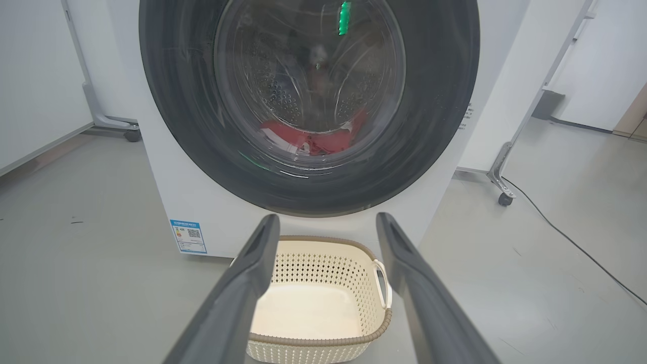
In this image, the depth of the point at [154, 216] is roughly 550 millimetres.
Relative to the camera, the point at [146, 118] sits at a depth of 320 millimetres.
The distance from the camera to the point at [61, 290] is 396 millimetres.
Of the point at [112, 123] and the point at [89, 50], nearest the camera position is the point at [89, 50].
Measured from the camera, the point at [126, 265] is 456 millimetres away.
